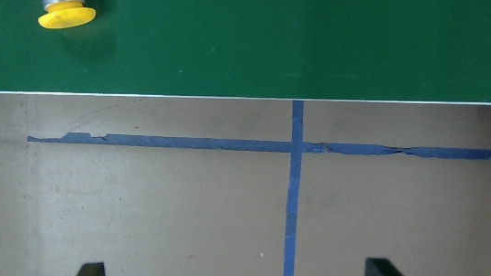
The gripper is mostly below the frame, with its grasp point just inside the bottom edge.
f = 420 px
Are my fingertips within 500 millimetres of the yellow cap seen at 64,15? Yes or no? Yes
